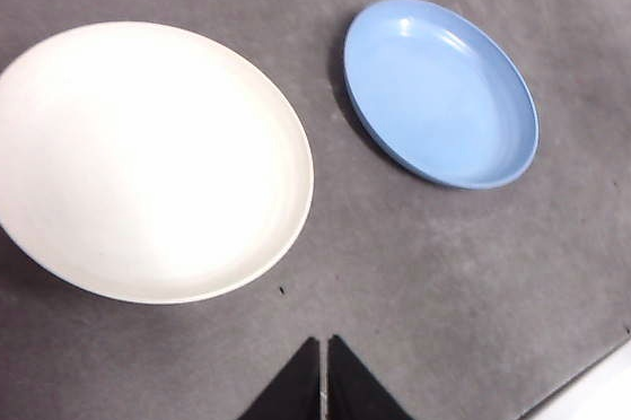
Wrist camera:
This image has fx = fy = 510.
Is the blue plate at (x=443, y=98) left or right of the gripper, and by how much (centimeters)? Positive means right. 10.9
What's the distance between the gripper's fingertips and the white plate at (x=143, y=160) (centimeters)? 25.9
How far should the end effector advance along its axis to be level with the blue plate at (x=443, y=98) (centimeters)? 38.5
